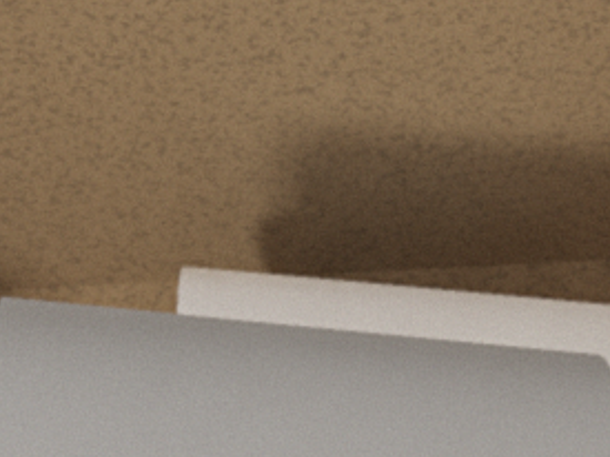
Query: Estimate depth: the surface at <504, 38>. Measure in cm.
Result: ~40.8 cm
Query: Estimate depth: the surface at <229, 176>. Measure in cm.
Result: ~45.4 cm
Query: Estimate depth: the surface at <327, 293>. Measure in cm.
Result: ~42.3 cm
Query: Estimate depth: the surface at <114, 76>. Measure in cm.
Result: ~41.5 cm
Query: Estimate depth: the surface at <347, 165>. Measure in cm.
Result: ~45.2 cm
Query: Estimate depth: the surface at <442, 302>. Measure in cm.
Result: ~42.4 cm
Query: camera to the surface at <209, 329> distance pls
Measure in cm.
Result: ~33.5 cm
